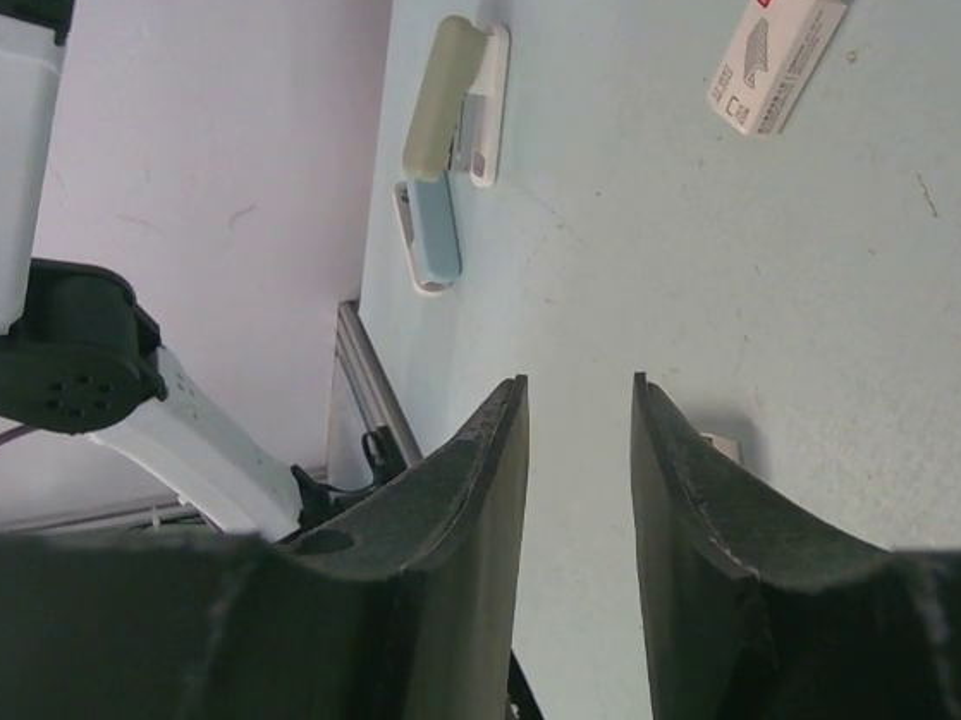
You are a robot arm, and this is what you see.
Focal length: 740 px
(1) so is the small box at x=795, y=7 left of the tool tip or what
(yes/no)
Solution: No.
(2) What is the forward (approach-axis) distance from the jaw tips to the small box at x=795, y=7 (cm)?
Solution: 15.6 cm.
